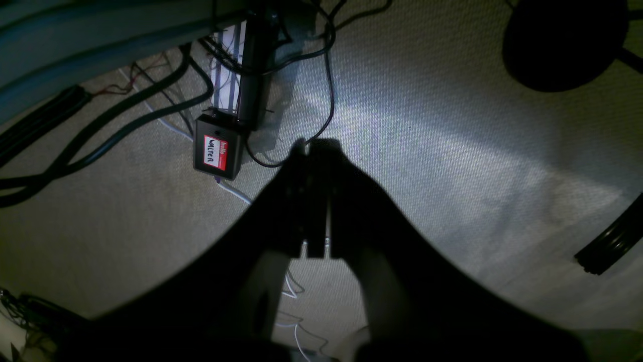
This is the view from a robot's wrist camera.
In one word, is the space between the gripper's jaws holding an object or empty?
Empty
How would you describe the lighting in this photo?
Dim, with dark shadows
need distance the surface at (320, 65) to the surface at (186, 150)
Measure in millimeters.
Best guess: 367 millimeters.
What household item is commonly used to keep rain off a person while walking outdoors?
An umbrella
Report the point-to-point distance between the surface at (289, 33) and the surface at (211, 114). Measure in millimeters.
They're about 208 millimeters apart.
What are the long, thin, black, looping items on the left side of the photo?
They appear to be cables.
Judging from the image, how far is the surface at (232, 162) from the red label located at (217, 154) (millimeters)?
Close to 33 millimeters.
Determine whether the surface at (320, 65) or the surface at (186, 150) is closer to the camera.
Should be the surface at (320, 65).
